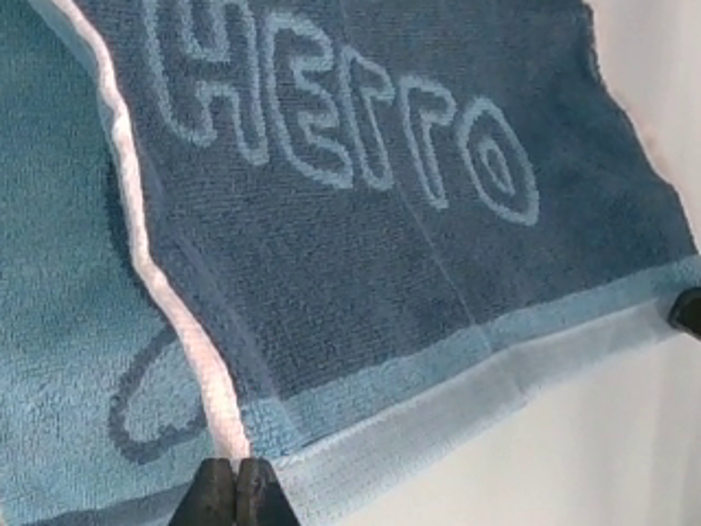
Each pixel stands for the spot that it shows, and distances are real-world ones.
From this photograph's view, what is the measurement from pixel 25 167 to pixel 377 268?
0.119 metres

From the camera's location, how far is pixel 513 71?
0.342m

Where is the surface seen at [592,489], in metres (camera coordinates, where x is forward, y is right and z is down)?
(0.458, 0.125, 0.118)

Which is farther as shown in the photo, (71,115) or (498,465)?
(498,465)

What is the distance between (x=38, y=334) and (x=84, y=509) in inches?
2.18

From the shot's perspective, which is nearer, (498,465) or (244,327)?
(244,327)

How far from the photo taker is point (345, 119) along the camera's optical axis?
0.278m

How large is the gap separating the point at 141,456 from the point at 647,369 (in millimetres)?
320

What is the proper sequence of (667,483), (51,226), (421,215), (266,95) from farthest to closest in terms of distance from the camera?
(667,483) > (421,215) > (266,95) > (51,226)

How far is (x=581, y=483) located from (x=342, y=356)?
0.753 feet

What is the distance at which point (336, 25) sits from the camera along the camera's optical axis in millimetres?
277

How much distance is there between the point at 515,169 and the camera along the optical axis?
0.339m

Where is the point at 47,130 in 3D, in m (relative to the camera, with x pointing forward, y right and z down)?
(0.216, -0.078, -0.034)

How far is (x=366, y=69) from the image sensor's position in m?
0.286

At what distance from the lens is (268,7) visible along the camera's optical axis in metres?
0.257

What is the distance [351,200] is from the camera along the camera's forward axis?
0.279 meters

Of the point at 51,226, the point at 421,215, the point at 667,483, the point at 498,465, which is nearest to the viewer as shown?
the point at 51,226

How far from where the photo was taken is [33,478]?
225 mm

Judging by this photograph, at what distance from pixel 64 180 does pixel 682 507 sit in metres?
0.458

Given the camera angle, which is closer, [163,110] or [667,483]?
[163,110]

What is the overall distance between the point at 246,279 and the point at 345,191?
0.049 metres

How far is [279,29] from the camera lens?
10.24 inches

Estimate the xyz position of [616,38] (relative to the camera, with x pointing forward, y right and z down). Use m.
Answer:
(0.408, 0.114, -0.097)
